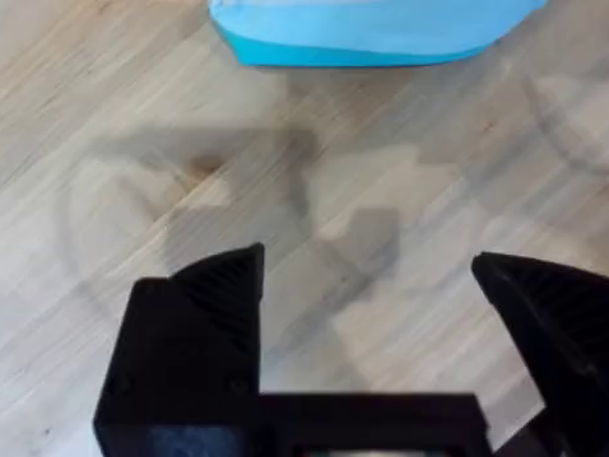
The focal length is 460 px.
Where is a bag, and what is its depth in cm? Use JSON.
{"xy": [372, 31], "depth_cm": 33.1}
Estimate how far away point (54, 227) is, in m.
0.359
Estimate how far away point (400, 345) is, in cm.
40.2
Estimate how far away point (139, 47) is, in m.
0.358
